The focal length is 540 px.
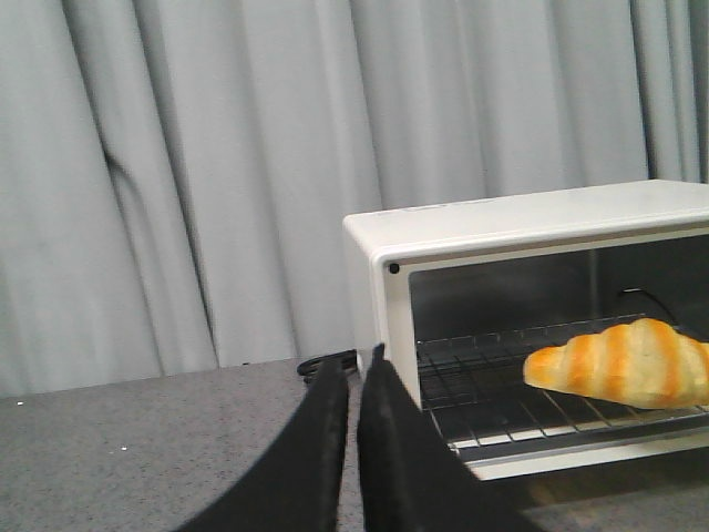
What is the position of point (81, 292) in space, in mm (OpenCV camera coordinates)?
(-347, 61, 697)

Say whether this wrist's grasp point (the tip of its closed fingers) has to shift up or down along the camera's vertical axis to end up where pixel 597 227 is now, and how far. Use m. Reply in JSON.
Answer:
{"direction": "up", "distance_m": 0.044}

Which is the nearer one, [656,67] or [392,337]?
[392,337]

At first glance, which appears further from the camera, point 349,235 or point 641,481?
point 349,235

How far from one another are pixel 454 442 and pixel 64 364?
1.769ft

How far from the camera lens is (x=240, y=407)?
2.010ft

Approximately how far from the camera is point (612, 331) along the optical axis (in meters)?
0.41

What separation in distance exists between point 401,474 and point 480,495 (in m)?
0.01

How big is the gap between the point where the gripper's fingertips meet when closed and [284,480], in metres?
0.05

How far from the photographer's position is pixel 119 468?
52.1 cm

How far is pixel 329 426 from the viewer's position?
3.28 inches

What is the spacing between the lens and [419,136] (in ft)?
2.31

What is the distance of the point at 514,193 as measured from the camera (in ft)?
2.40

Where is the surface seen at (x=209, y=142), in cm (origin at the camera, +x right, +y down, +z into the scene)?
(-17.9, -12.5, 67.6)

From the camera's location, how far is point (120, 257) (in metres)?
0.69

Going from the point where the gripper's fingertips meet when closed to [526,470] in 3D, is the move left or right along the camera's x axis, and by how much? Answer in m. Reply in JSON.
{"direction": "right", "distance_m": 0.122}

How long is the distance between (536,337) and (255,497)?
0.53m

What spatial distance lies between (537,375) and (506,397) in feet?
0.40

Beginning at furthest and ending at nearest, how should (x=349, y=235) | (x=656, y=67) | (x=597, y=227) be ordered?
(x=656, y=67) > (x=349, y=235) > (x=597, y=227)

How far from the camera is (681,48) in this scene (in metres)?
0.74

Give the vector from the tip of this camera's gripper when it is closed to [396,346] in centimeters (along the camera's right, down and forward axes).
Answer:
(2.9, 3.9, 26.8)

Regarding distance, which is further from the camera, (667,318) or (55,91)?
(55,91)

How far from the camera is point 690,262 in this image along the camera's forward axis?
473 millimetres

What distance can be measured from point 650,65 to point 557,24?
5.73 inches

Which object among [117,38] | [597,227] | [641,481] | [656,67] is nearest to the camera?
[597,227]

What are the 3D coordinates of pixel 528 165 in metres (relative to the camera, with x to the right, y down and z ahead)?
(0.228, -0.102, 0.717)

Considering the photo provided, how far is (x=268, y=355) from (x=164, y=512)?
0.29m
